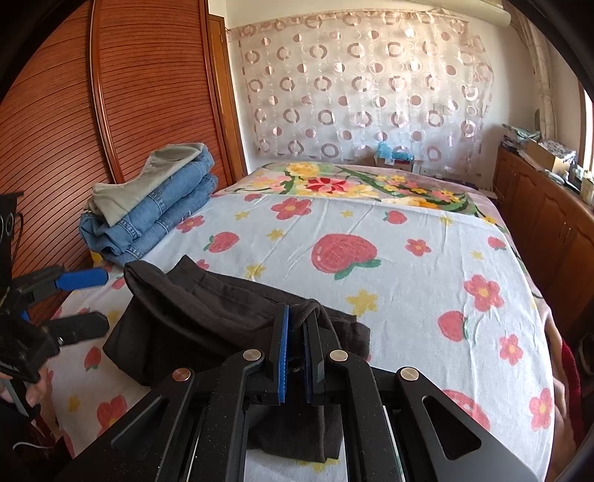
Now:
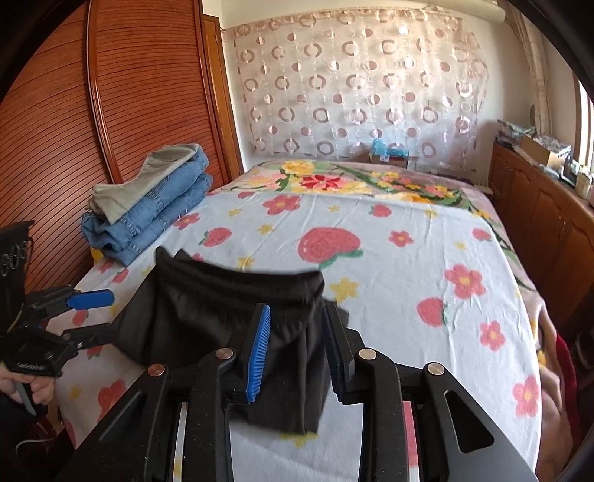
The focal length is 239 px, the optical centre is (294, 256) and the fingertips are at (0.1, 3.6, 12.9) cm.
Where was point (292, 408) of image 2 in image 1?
[310, 439]
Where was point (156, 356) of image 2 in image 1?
[159, 372]
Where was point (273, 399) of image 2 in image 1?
[290, 428]
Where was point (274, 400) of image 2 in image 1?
[291, 430]
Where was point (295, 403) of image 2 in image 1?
[314, 434]
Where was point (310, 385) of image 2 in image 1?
[331, 410]
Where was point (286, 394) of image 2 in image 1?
[305, 424]
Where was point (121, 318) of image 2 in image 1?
[120, 330]
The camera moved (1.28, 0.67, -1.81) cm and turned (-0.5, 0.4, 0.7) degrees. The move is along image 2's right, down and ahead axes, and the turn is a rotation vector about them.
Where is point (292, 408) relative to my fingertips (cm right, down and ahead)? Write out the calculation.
Same point in image 1: (310, 439)
Lens distortion: too large to triangulate
Estimated depth ≈ 13.5 cm
Right of the camera ≈ -0.2 cm
Down from the camera ≈ 10.1 cm
Offset = (right, down, depth) - fingertips = (-0.2, 10.1, 13.5) - (0.1, 3.6, 12.9) = (-0.3, 6.5, 0.6) cm
Between the fingers? no
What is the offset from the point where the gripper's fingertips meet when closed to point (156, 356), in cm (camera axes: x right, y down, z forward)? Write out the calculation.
Same point in image 1: (159, 372)
Lens distortion: too large to triangulate
Estimated depth ≈ 16.1 cm
Right of the camera ≈ -11.5 cm
Down from the camera ≈ 8.4 cm
Offset = (right, down, depth) - fingertips = (-11.5, 8.4, 16.1) - (0.1, 3.6, 12.9) = (-11.6, 4.8, 3.2) cm
Between the fingers? no
